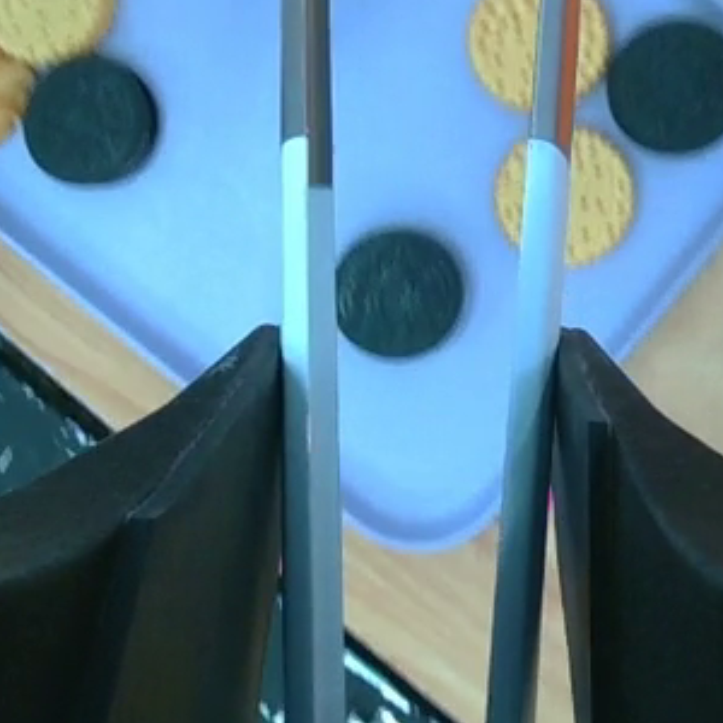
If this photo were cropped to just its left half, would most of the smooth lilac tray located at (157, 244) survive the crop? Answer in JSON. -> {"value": "yes"}
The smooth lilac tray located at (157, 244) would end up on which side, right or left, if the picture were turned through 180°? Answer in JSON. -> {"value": "right"}
